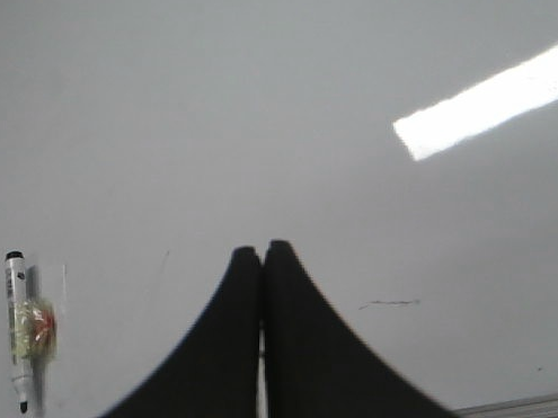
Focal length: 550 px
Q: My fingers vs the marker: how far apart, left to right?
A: 19.0 centimeters left
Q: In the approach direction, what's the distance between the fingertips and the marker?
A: 25.3 centimeters
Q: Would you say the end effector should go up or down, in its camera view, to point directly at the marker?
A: down
